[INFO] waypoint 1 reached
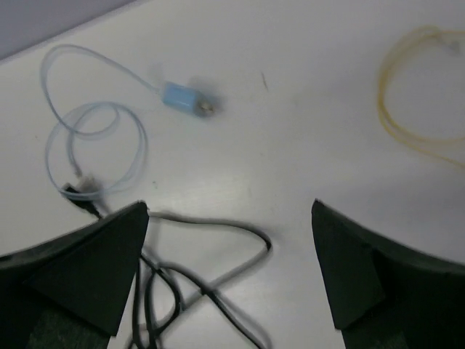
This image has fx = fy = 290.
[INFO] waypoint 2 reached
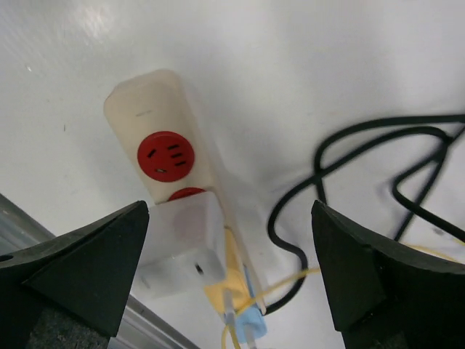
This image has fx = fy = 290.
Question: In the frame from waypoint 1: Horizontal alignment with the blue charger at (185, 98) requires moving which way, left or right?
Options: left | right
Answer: left

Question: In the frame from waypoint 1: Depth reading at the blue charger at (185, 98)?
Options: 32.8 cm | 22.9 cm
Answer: 32.8 cm

